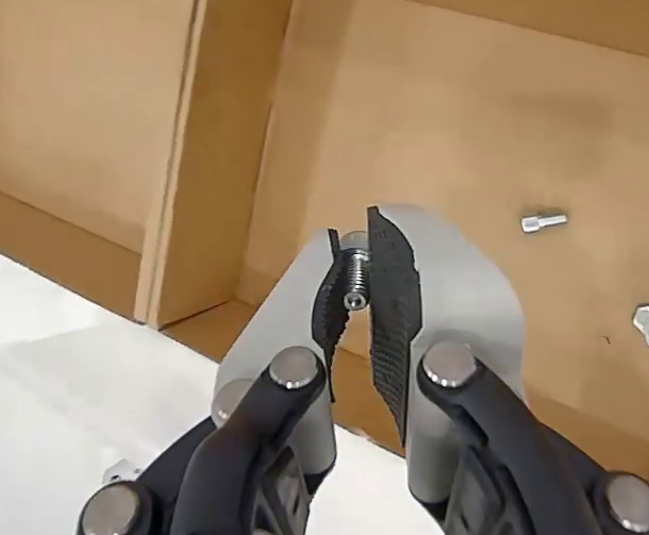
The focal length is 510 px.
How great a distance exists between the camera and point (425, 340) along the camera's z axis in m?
0.09

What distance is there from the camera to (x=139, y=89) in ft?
1.16

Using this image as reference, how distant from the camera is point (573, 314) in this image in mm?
247

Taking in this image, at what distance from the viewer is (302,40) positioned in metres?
0.29

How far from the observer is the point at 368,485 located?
338mm

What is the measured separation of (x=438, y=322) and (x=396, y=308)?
0.053 feet

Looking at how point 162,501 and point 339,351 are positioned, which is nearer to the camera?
point 162,501

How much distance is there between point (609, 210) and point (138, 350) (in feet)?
1.13

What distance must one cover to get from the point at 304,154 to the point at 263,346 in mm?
221

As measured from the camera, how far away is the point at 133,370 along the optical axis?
41.3cm

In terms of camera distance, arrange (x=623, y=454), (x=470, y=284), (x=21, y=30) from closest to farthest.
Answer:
1. (x=470, y=284)
2. (x=623, y=454)
3. (x=21, y=30)

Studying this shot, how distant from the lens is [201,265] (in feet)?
1.01

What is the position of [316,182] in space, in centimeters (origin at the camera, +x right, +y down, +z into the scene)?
(-0.8, -4.9, 30.5)

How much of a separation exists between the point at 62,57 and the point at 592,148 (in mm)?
360

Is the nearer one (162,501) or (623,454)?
(162,501)

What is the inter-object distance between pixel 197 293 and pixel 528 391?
0.20 m

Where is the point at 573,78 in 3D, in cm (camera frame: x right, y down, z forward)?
(11.5, -8.9, 22.4)

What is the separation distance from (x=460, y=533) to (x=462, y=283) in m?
0.04

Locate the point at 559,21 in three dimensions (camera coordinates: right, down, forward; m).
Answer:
(0.101, -0.109, 0.209)

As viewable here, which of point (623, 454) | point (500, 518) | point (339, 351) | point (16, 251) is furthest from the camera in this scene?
point (16, 251)

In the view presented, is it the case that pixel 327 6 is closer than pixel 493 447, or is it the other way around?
pixel 493 447

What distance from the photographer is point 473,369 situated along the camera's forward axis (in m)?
0.08

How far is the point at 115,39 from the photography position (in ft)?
1.16
